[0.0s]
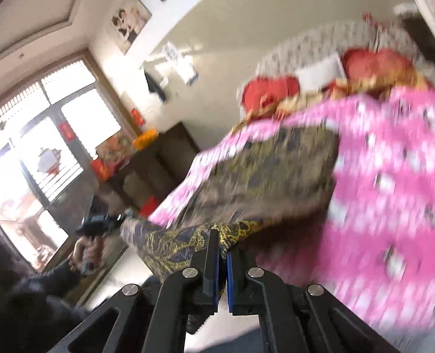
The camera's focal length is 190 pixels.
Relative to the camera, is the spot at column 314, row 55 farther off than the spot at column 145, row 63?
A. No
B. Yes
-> A.
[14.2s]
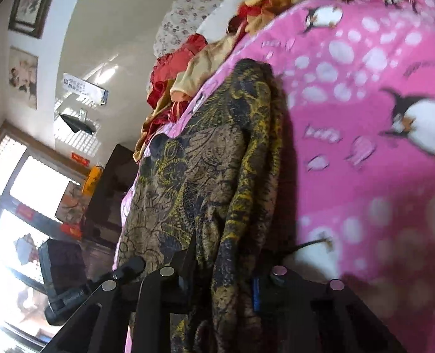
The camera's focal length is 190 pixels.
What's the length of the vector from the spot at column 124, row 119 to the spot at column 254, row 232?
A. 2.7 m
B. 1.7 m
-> B.
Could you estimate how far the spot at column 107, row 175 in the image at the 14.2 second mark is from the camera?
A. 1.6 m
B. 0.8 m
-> A.
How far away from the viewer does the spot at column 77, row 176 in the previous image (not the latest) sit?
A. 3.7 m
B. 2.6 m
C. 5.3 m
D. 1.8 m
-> D.
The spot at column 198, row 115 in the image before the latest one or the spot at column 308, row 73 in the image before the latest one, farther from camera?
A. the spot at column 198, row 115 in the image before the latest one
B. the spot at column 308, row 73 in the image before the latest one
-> A.
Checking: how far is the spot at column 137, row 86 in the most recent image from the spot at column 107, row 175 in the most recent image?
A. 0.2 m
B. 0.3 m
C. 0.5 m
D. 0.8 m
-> D.
